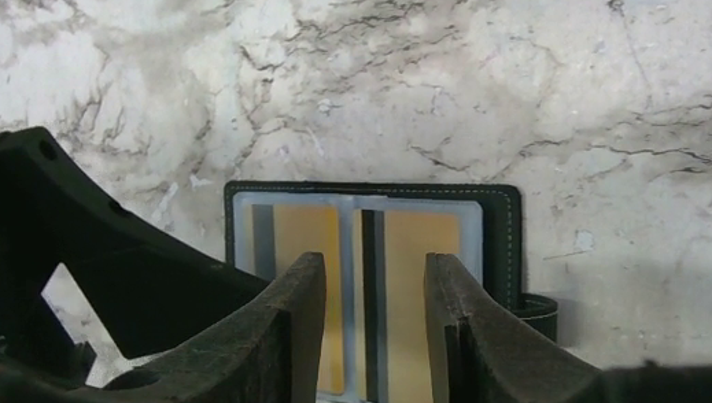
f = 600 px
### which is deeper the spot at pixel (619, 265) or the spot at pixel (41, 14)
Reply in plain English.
I think the spot at pixel (41, 14).

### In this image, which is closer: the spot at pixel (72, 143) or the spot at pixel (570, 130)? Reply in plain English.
The closer one is the spot at pixel (570, 130).

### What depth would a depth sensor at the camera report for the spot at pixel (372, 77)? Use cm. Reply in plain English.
25.8 cm or so.

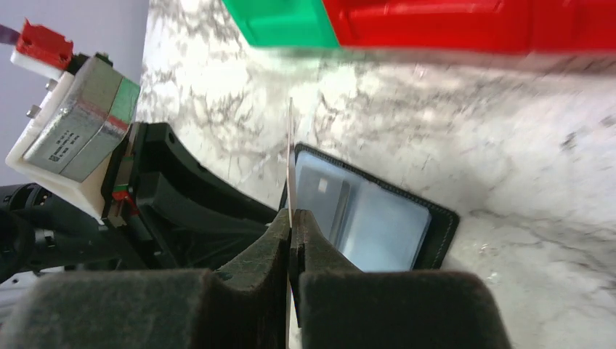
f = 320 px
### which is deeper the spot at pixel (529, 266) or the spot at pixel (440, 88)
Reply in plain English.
I think the spot at pixel (440, 88).

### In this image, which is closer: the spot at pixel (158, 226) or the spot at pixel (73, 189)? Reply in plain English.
The closer one is the spot at pixel (73, 189).

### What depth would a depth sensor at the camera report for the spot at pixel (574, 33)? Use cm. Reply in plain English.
13.3 cm or so.

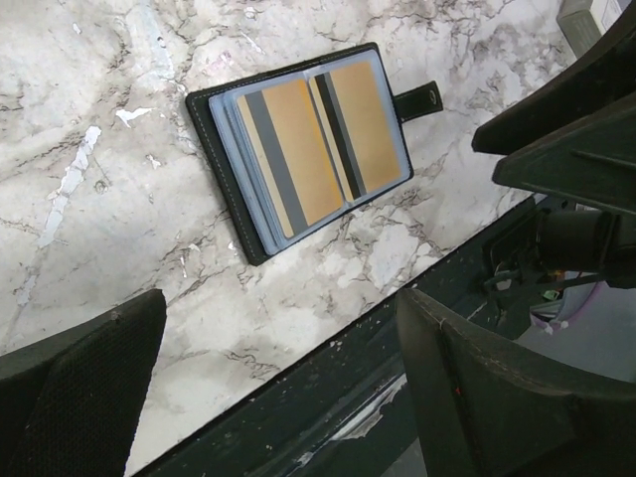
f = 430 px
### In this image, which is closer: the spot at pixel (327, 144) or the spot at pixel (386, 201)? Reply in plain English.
The closer one is the spot at pixel (327, 144).

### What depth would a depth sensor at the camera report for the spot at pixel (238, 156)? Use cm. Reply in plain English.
24.1 cm or so.

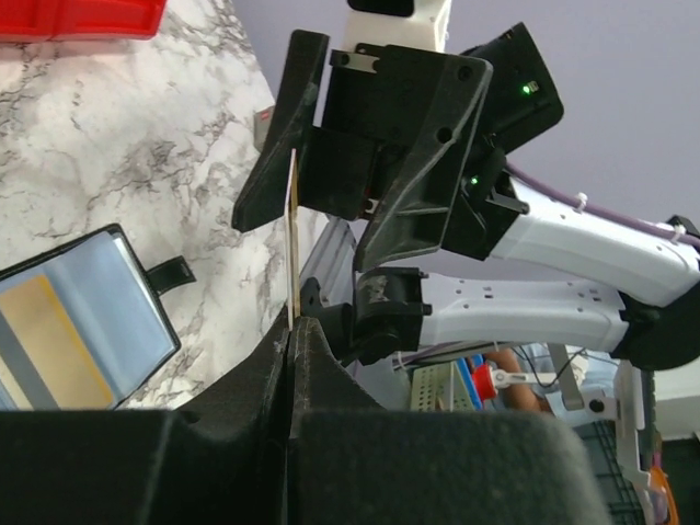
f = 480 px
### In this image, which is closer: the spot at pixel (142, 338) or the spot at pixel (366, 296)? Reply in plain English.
The closer one is the spot at pixel (142, 338).

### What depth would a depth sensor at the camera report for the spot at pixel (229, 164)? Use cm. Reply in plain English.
50.7 cm or so.

